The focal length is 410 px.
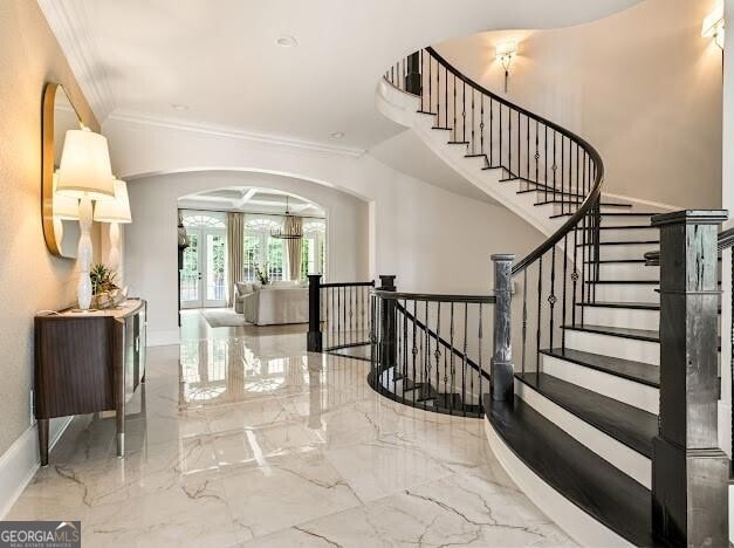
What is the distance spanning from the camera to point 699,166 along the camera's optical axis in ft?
15.2

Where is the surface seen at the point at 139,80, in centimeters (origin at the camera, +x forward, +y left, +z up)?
(392, 220, 187)

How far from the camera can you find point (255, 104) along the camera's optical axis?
4535 mm

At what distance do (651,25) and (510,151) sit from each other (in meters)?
2.16

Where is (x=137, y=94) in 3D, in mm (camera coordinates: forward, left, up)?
(4234, 2395, 1876)

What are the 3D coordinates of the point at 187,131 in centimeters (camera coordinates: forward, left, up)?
(518, 229, 182)

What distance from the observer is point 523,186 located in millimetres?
4941

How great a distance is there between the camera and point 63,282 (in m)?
2.96

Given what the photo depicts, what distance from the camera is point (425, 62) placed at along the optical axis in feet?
18.4

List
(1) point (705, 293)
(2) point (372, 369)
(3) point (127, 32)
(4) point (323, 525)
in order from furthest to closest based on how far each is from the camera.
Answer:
(2) point (372, 369) > (3) point (127, 32) > (4) point (323, 525) > (1) point (705, 293)

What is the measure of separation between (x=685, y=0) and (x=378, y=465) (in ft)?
20.4

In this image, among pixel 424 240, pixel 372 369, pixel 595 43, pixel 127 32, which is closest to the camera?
pixel 127 32

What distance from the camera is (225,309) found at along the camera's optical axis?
461 inches

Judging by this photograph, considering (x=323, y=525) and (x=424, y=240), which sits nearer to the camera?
(x=323, y=525)

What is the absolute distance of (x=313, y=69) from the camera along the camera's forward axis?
374cm

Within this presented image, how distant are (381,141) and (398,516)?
196 inches

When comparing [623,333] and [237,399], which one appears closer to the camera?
[623,333]

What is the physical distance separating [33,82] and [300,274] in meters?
10.9

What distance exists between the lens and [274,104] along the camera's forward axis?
179 inches

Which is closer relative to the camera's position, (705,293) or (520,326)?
(705,293)

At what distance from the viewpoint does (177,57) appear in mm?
3502

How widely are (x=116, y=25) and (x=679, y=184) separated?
5.88 m

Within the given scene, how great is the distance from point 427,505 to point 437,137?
425cm
